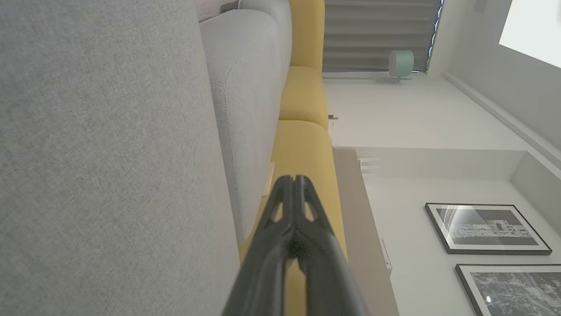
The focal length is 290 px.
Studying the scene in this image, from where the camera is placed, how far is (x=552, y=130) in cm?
206.1

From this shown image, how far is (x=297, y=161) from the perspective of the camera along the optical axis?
4.591ft

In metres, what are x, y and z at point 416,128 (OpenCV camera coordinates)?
(1.135, -0.248, 2.370)

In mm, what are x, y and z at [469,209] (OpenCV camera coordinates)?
(1284, 353, 1888)

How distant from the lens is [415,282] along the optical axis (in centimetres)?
147.9

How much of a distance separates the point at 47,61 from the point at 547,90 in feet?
9.878

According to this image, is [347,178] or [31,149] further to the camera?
[347,178]

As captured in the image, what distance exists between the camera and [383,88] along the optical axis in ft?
10.661

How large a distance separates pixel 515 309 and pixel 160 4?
6.040 feet

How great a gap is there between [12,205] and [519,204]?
8.547 feet

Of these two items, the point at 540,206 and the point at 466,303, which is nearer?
the point at 466,303

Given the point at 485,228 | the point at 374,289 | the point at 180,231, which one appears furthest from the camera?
the point at 485,228

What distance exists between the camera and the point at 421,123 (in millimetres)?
2470

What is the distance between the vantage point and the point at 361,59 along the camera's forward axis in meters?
3.712

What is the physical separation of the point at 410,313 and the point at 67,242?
5.104 feet

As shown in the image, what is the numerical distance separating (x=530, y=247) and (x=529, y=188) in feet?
1.976

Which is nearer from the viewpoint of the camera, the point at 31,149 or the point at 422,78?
the point at 31,149

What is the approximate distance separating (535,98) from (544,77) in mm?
177

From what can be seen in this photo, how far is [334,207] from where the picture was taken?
3.853 ft

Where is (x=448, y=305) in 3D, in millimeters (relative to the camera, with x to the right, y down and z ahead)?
(826, 726, 1362)

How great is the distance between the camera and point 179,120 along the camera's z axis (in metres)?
0.283

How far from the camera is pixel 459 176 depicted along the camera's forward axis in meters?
2.202

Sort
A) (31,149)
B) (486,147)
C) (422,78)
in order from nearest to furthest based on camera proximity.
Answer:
1. (31,149)
2. (486,147)
3. (422,78)
